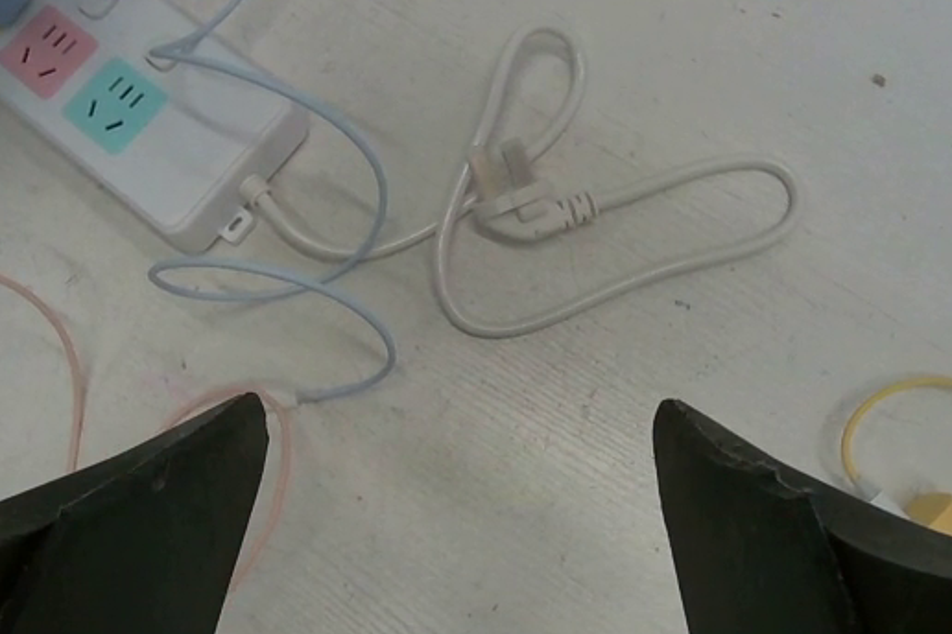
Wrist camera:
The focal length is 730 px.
> Which way across the photo must the power strip be dragged so that it reaches the yellow plug? Answer right or left.
Right.
> Is advancing the gripper 11 inches too little to take its fingertips up to the power strip? Write 1 for yes and 0 for no.
0
> Should the yellow plug go down or up in the frame in order to reach the power strip?
Up.
